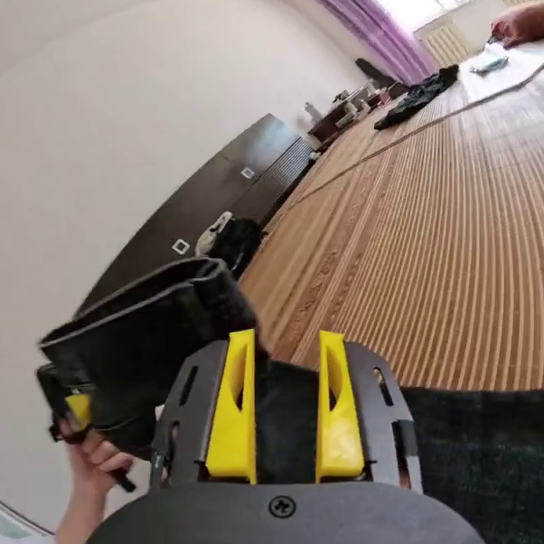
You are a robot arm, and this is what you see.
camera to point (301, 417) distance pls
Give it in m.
0.377 m

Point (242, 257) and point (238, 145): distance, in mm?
1497 mm

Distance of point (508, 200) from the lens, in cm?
34.9 cm

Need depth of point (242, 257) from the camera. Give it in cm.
154.1 cm

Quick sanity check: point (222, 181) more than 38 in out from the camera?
Yes

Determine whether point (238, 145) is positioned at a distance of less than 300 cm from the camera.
Yes

